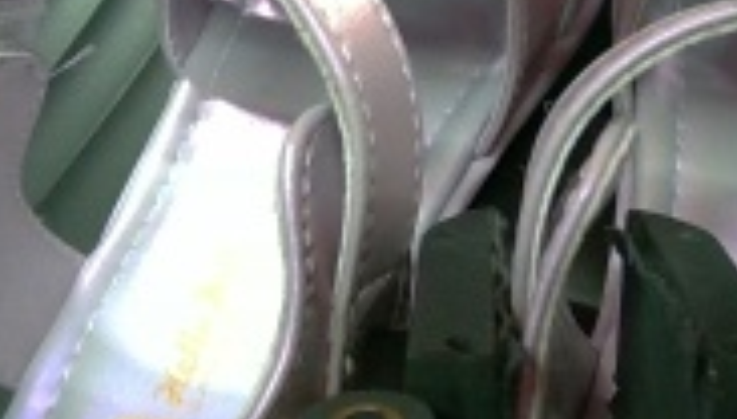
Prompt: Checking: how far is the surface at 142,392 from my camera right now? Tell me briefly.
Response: Somewhere near 4.5 inches.

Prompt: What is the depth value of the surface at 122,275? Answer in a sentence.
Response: The surface at 122,275 sits about 5.6 inches away.

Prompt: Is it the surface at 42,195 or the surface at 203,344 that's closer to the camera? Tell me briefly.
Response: Should be the surface at 203,344.

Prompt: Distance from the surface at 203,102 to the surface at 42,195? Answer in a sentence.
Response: It comes to 2.0 inches.

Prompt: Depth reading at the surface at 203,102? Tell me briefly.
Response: Close to 5.8 inches.

